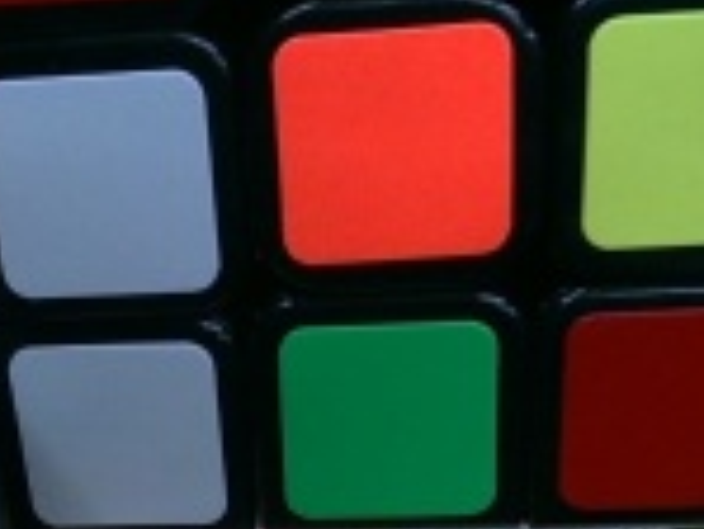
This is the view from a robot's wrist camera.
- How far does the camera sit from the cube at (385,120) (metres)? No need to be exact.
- I'd estimate 0.07 m.
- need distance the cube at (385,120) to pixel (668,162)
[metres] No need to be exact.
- Looks like 0.02 m.
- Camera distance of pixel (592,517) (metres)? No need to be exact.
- It's roughly 0.08 m from the lens.
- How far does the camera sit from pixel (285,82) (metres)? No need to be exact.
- 0.07 m, roughly.
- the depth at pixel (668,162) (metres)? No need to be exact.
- That's 0.07 m.
